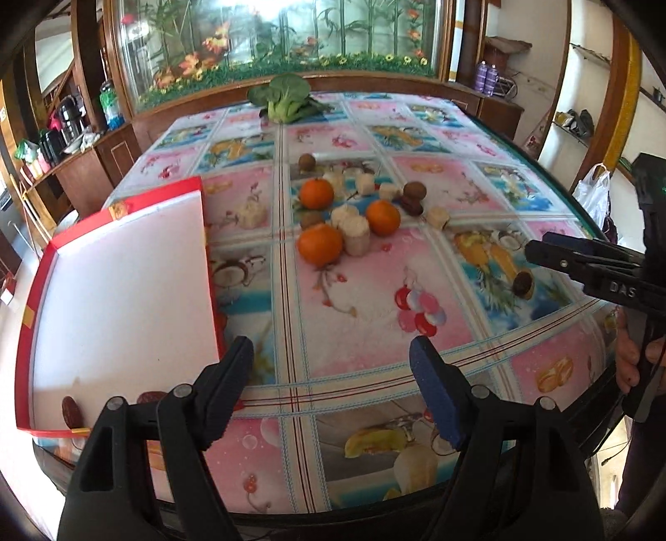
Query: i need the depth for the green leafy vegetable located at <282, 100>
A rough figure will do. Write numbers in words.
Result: Fifteen inches.
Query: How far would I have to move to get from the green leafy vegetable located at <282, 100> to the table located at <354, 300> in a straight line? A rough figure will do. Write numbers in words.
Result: Sixteen inches.
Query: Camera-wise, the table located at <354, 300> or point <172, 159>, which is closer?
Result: The table located at <354, 300>.
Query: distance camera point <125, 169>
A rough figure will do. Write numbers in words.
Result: Thirty-nine inches.
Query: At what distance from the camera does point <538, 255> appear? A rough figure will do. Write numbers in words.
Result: Six inches.
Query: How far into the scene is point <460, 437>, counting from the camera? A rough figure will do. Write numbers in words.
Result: Two inches.
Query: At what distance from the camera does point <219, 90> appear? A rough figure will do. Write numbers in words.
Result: Thirty-six inches.
